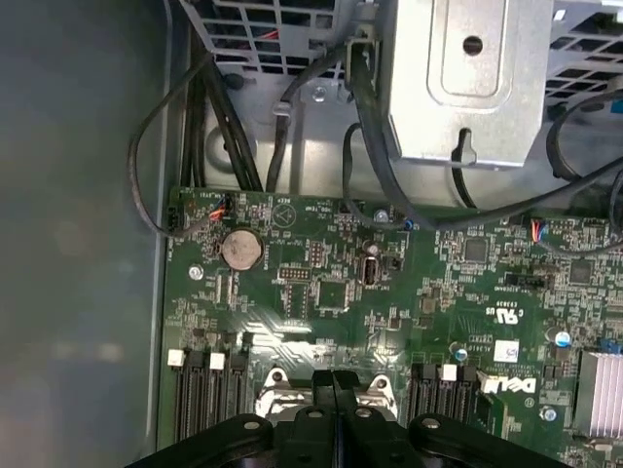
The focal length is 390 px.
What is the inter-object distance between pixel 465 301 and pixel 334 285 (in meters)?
0.07

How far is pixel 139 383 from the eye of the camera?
19.0 centimetres

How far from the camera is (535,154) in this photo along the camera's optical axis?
0.713 ft

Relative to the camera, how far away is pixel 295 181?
0.22 metres

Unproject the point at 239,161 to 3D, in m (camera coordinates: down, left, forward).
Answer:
(-0.043, 0.039, 0.213)

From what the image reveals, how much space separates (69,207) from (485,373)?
0.21 metres

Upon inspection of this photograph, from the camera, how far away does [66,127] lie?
118 mm

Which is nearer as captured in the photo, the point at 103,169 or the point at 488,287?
the point at 103,169

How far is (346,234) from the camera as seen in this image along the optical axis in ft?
0.67

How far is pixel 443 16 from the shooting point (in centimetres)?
11.8

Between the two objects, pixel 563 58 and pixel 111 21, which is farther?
pixel 563 58

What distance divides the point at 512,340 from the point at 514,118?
0.14 meters

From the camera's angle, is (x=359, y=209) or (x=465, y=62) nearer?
(x=465, y=62)

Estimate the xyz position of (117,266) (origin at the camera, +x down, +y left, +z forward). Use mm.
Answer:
(11, 79, 158)

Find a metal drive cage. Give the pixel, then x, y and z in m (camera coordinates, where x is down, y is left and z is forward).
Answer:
[467, 79], at (-0.050, -0.049, 0.119)

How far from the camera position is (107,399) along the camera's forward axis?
0.16 metres

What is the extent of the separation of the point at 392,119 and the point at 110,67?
10.4cm

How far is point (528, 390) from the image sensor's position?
0.692 feet
